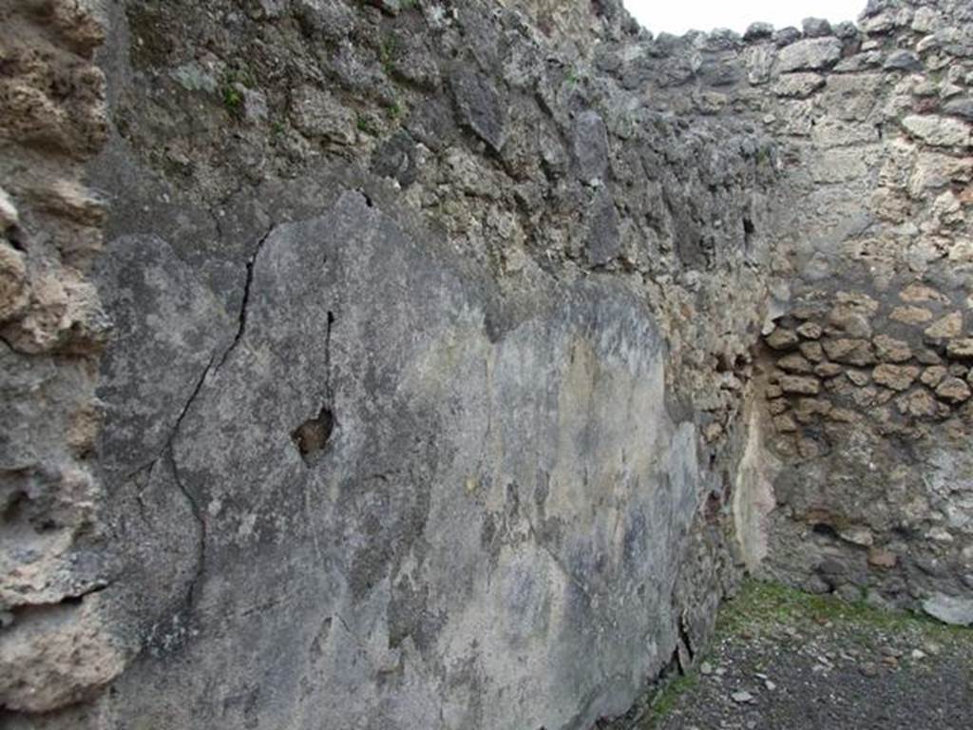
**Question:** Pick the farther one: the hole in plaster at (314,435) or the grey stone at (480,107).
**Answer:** The grey stone.

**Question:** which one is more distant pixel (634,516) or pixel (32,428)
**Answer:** Pixel (634,516).

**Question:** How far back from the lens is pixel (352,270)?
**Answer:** Approximately 3.32 m.

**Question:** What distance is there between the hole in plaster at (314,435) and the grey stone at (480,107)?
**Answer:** Approximately 1.10 m.

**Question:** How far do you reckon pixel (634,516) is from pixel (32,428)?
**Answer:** Approximately 2.47 m.

